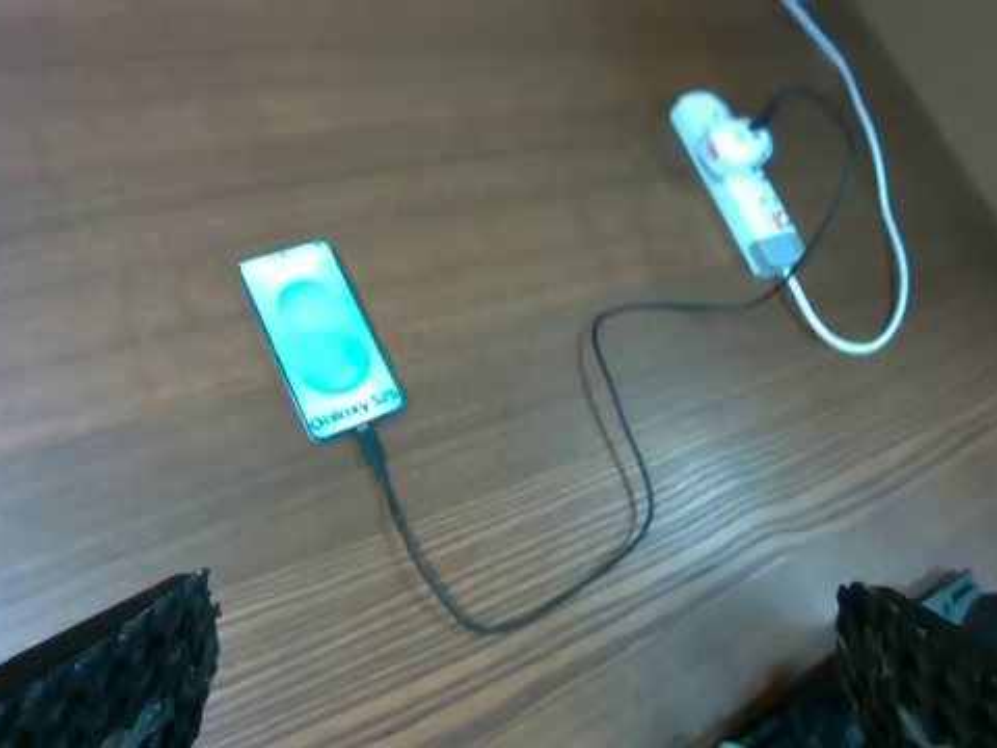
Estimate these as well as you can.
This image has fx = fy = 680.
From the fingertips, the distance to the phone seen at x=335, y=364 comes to 41 centimetres.
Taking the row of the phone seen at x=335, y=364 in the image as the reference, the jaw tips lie below it.
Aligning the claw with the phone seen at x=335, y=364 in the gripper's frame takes 15 centimetres left and 13 centimetres down.
